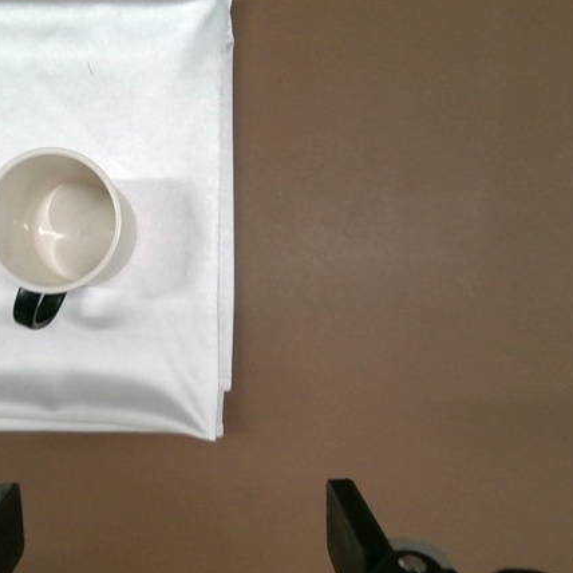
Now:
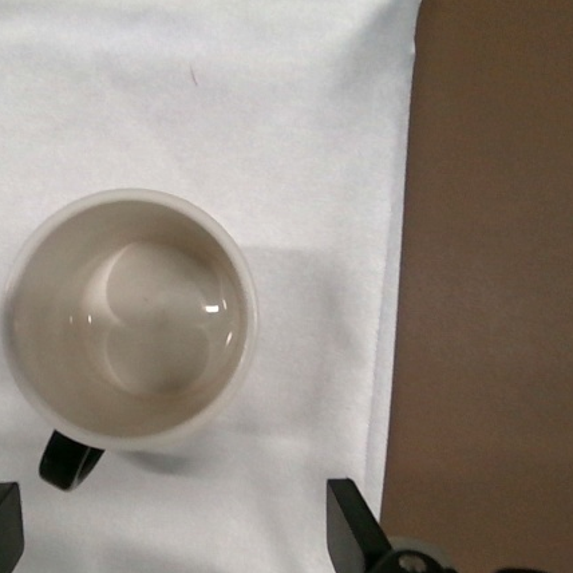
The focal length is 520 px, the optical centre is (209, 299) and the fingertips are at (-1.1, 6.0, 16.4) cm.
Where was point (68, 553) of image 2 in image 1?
[41, 381]
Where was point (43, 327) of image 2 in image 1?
[8, 236]
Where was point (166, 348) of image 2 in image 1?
[89, 249]
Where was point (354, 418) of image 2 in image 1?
[206, 279]
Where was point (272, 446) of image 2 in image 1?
[163, 304]
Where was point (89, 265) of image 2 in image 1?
[35, 200]
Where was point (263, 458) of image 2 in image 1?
[158, 312]
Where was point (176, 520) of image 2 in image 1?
[107, 356]
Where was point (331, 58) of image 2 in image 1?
[177, 50]
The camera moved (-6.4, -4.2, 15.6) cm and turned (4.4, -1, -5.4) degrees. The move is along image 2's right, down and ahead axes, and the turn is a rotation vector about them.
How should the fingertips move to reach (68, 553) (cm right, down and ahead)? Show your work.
Match in image 1: (41, 381)
Lens distortion: small
With the camera's turn undone = (41, 381) rotated by (-4.4, 1, 5.4) degrees = (40, 406)
Disparity in y = 406 - 553 = -147 px
Pixels from centre = 406 - 299 = 107 px
Depth = (focal length * move down - pixels from centre * move ahead) / disparity = (520 * (-4.2) - 107 * 15.6) / (-147) = (-2184 - 1669.2) / (-147) = -3853.2 / (-147) = 26.2 cm
Right of the camera = (x - centre x) * depth / focal length = (68 - 209) * 26.2 / 520 = -7.1 cm
Down from the camera = (y - centre y) * depth / focal length = (553 - 299) * 26.2 / 520 = 12.8 cm
Offset = (right, down, depth) - fingertips = (-7.1, 12.8, 26.2) - (-1.1, 6.0, 16.4) = (-6.0, 6.8, 9.8) cm
Between the fingers? no
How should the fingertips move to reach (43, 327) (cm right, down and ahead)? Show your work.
Match in image 1: (8, 236)
Lens distortion: small
With the camera's turn undone = (8, 236) rotated by (-4.4, 1, 5.4) degrees = (25, 259)
Disparity in y = 259 - 327 = -68 px
Pixels from centre = 259 - 299 = -40 px
Depth = (focal length * move down - pixels from centre * move ahead) / disparity = (520 * (-4.2) - (-40) * 15.6) / (-68) = (-2184 - (-624)) / (-68) = -1560 / (-68) = 22.9 cm
Right of the camera = (x - centre x) * depth / focal length = (43 - 209) * 22.9 / 520 = -7.3 cm
Down from the camera = (y - centre y) * depth / focal length = (327 - 299) * 22.9 / 520 = 1.2 cm
Offset = (right, down, depth) - fingertips = (-7.3, 1.2, 22.9) - (-1.1, 6.0, 16.4) = (-6.2, -4.8, 6.5) cm
Between the fingers? no
